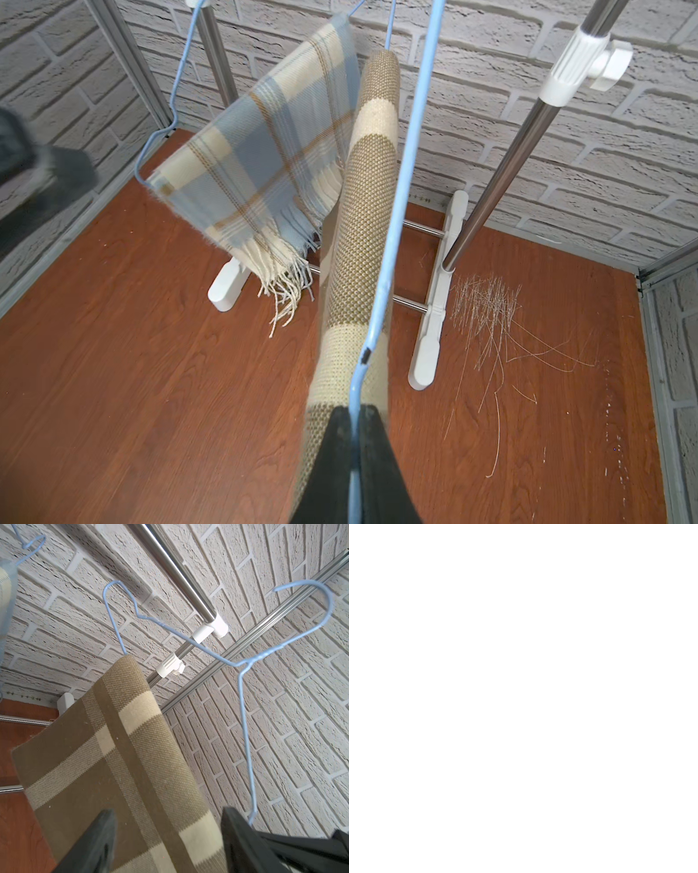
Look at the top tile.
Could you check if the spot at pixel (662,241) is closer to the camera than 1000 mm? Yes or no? yes
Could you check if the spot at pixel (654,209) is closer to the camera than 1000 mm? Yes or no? yes
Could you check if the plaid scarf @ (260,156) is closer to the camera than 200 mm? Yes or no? no
